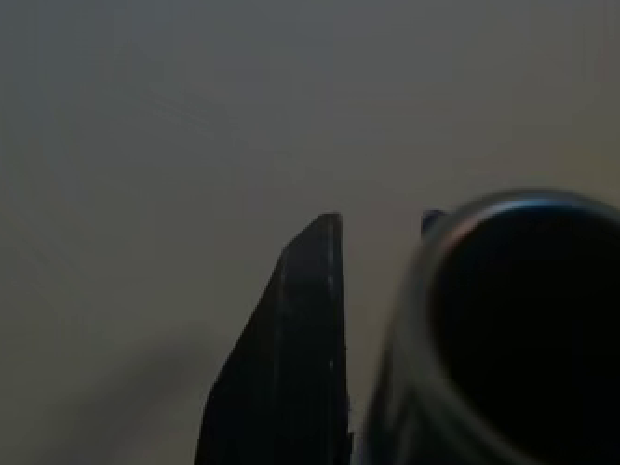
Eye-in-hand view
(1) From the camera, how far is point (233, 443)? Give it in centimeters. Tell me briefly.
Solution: About 7.3 cm.
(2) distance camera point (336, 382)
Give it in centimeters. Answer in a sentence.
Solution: It's roughly 7.5 cm from the lens.
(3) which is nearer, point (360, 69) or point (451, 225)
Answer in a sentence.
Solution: Point (451, 225) is nearer the lens.
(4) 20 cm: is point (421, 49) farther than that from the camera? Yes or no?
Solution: Yes.
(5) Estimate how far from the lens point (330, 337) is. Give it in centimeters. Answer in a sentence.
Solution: It's about 8.0 cm away.
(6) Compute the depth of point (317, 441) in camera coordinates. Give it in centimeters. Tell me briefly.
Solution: About 7.0 cm.
